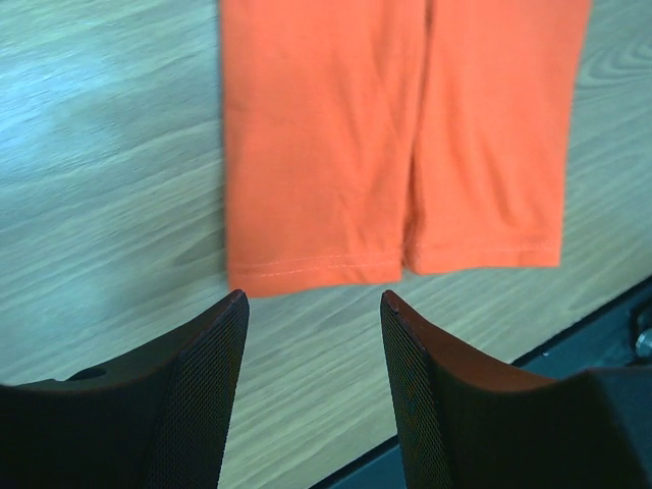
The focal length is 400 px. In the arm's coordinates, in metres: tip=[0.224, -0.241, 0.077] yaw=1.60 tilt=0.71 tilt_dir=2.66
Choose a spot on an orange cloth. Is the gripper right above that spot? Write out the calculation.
Orange cloth: at (397, 127)
Going straight down, the gripper lands at: (274, 260)
Offset right in the image ≈ 0.069 m
Offset up in the image ≈ 0.063 m
Image right, in the arm's axes = (cos(yaw), sin(yaw)) = (cos(1.60), sin(1.60)) = (-0.029, 1.000)
Image up, in the arm's axes = (-sin(yaw), cos(yaw)) = (-1.000, -0.029)
Move = offset right * image right + offset up * image up = 0.069 * (-0.029, 1.000) + 0.063 * (-1.000, -0.029) = (-0.065, 0.067) m
New position = tip + move = (0.224, -0.241) + (-0.065, 0.067) = (0.159, -0.174) m
Distance to move = sqrt((-0.065)^2 + 0.067^2) = 0.093 m
Lined up (within 0.02 m)? 0.093 >= 0.02, so no
